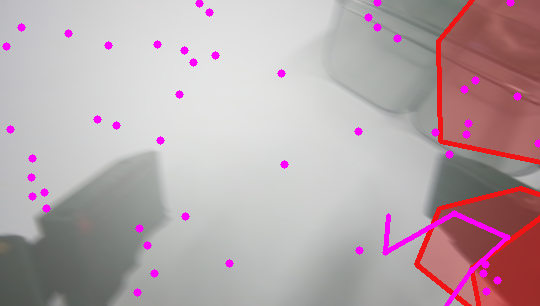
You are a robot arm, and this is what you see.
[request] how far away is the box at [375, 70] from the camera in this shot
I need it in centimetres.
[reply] About 15.4 centimeters.
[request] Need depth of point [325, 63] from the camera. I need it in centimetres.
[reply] About 17.4 centimeters.
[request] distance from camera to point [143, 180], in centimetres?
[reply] About 7.8 centimeters.
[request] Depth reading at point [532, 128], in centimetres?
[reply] About 11.7 centimeters.
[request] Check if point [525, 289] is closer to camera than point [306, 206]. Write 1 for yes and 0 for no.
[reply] 1
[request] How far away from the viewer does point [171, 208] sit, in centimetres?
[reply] About 12.0 centimeters.
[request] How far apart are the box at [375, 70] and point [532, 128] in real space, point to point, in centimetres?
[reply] About 7.4 centimeters.
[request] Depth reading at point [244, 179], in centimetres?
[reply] About 13.2 centimeters.
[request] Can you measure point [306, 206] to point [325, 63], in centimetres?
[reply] About 9.6 centimeters.
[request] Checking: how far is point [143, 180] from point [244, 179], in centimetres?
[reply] About 5.9 centimeters.
